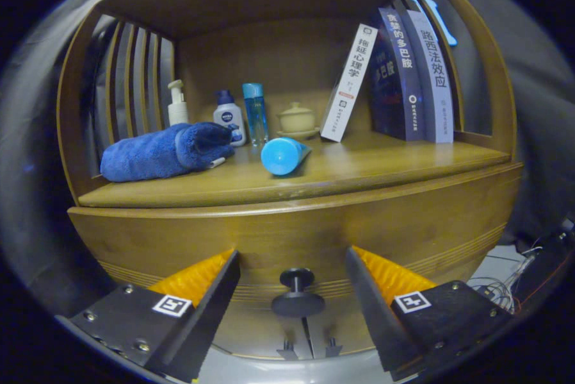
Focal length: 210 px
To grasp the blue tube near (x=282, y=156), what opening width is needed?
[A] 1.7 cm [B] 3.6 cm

[B]

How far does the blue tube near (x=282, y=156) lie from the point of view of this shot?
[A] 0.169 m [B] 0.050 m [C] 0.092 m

[A]

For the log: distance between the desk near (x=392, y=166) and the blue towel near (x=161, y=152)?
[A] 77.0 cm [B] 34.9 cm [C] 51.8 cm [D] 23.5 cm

[D]

